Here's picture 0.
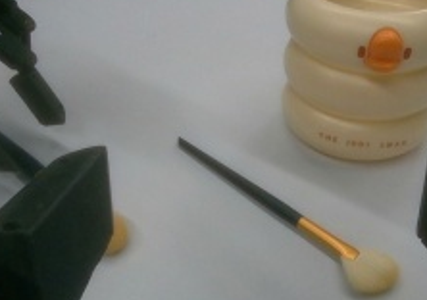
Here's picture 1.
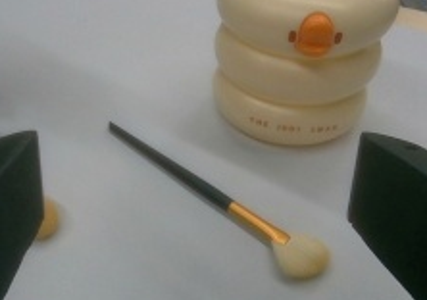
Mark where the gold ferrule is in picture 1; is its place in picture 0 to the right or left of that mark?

right

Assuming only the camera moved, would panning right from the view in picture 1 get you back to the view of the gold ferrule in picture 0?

no

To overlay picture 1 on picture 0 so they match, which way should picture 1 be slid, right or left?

right

